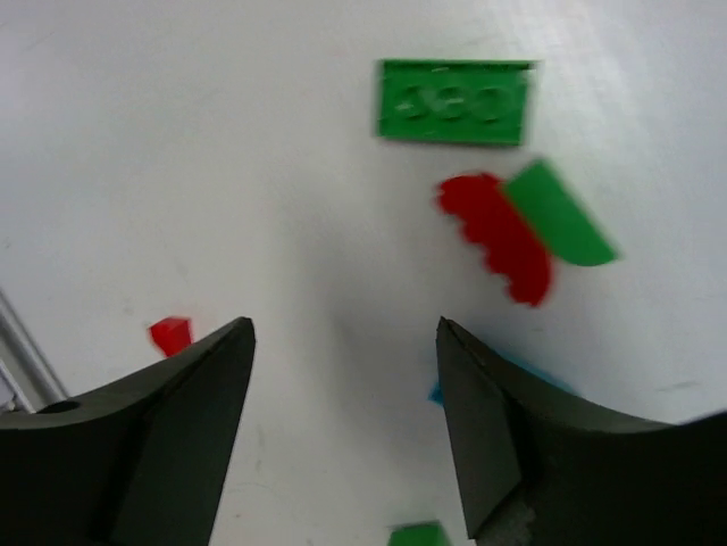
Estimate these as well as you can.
Operator: Hey, how wide's the green lego at <435, 101>? [inches] Digits only.
Robot: 1.3
Operator: The green lego at <435, 101> — how long is it? [inches] Digits only.
Robot: 2.4
